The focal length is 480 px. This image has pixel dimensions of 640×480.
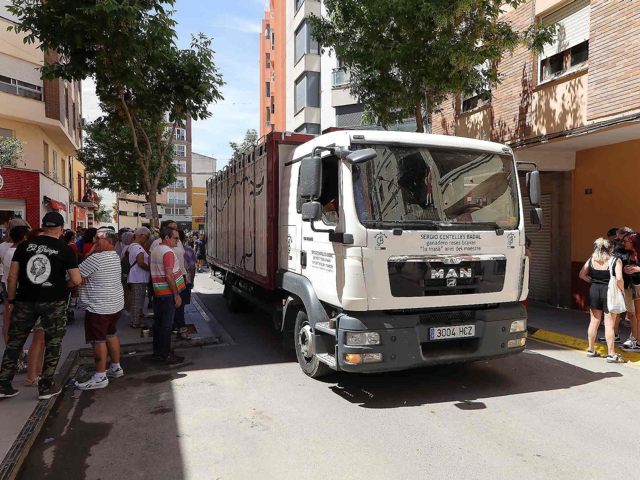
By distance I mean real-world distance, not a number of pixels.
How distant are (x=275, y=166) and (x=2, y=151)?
13.0 metres

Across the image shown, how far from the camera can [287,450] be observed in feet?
12.6

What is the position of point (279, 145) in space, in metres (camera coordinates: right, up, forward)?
(-0.53, 1.25, 6.43)

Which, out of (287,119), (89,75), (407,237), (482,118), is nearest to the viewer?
(407,237)

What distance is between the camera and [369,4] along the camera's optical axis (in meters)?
9.76

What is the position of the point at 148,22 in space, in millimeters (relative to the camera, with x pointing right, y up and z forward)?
(-3087, 3939, 8853)

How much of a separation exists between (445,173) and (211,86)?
689 centimetres

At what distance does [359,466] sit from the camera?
3.55 meters

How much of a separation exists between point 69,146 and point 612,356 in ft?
87.5

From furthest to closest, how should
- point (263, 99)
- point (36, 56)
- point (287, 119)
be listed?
point (263, 99) → point (287, 119) → point (36, 56)

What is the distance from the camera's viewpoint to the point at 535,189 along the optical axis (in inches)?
215

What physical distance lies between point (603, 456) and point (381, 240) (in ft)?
8.20

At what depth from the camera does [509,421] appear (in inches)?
171

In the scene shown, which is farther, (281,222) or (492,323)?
(281,222)

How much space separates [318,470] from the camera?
3.50 m

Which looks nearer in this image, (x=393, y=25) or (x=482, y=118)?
(x=393, y=25)

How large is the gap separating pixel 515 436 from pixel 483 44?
8.68 metres

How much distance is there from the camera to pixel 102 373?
18.2 ft

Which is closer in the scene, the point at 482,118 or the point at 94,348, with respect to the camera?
the point at 94,348

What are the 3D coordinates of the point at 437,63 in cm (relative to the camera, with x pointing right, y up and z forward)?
(228, 343, 933)

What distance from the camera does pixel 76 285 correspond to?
5051mm

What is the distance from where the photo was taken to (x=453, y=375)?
18.8 feet

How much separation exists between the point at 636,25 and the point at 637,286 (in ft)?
15.4
